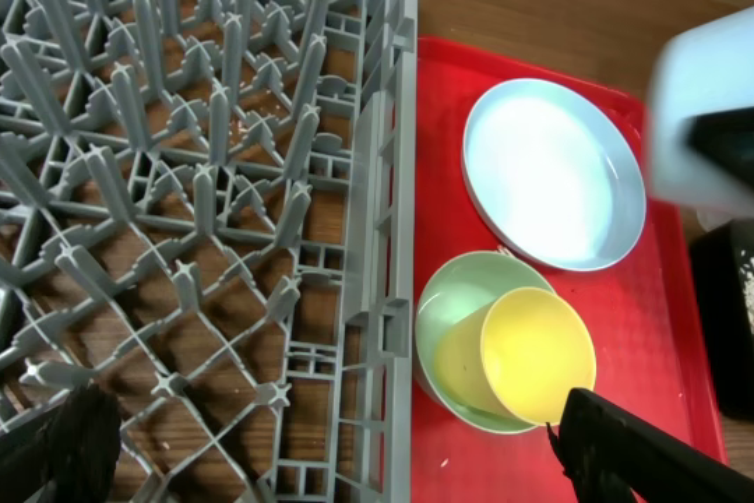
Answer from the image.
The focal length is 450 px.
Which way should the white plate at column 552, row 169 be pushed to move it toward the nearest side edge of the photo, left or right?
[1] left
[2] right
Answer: [2]
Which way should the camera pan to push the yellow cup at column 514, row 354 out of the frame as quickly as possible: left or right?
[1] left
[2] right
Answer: [1]
